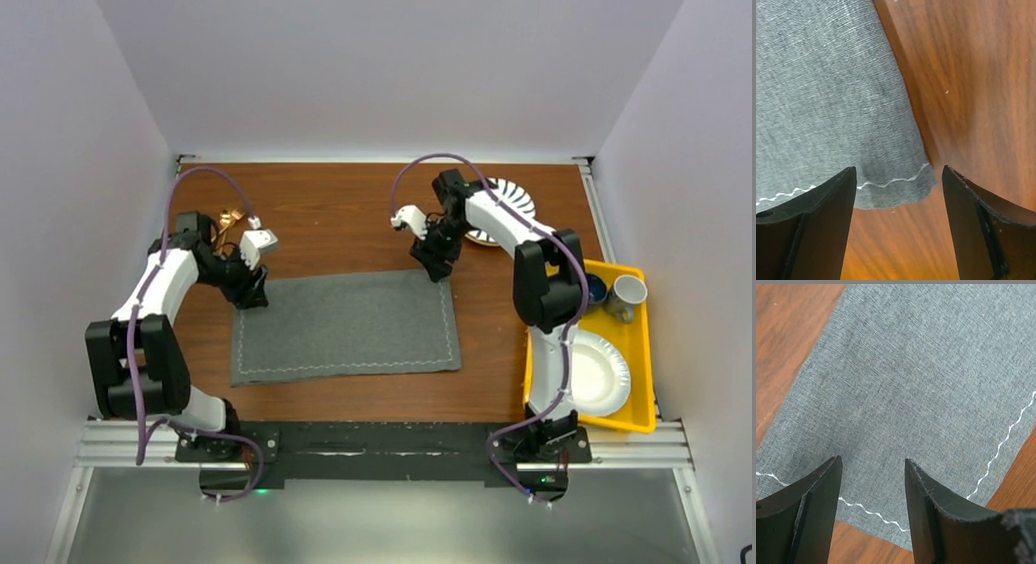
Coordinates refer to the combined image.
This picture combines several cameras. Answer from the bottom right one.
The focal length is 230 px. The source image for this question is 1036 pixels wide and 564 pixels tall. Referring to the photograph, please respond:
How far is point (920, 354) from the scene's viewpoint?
223 millimetres

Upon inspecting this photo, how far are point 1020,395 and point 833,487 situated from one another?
22.7cm

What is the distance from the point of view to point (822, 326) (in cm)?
19.9

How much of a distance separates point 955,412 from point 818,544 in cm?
18.6

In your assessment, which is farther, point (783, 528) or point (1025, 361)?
point (1025, 361)

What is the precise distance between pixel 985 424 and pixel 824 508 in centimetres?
20.1

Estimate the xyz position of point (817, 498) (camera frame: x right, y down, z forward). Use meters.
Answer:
(-0.032, 0.031, 0.091)

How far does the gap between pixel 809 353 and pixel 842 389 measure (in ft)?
0.14

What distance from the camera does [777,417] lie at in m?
0.20

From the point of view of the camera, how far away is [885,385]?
22.0cm

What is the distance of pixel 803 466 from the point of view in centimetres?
21.3

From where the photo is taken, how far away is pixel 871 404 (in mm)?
219

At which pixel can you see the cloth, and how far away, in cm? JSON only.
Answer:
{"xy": [928, 371], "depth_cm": 22.8}

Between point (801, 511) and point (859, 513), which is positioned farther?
point (859, 513)

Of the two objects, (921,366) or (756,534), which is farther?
(921,366)

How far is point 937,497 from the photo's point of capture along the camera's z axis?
3.34 inches

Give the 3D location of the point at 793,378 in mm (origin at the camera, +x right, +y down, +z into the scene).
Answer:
(-92, -41, 200)

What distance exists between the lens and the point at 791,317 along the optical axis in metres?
0.19
